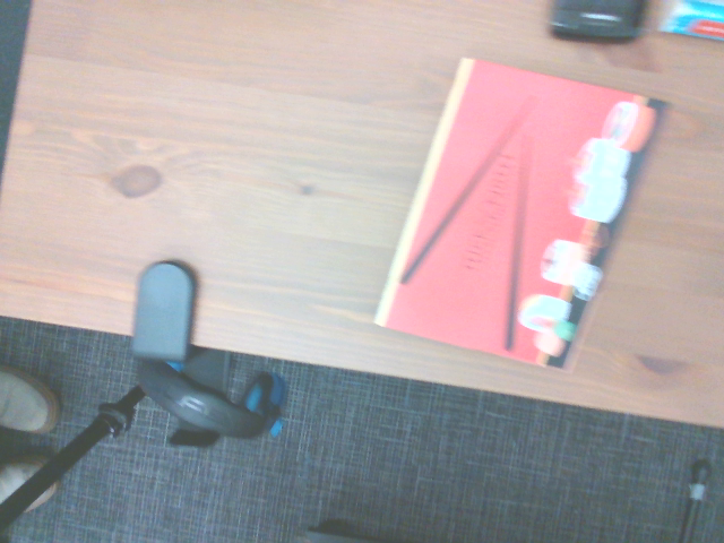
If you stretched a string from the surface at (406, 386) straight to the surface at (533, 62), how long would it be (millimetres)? Around 845 mm, point to point.
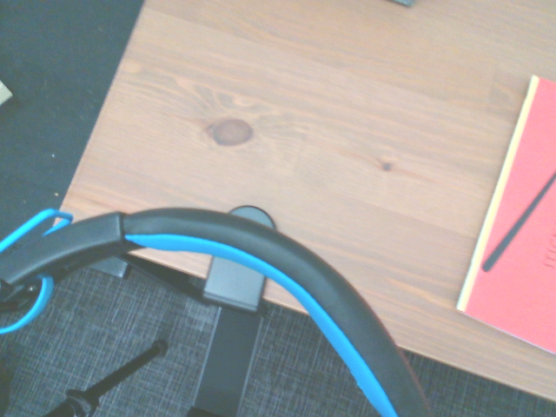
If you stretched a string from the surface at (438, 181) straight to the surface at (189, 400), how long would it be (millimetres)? Around 829 mm, point to point.
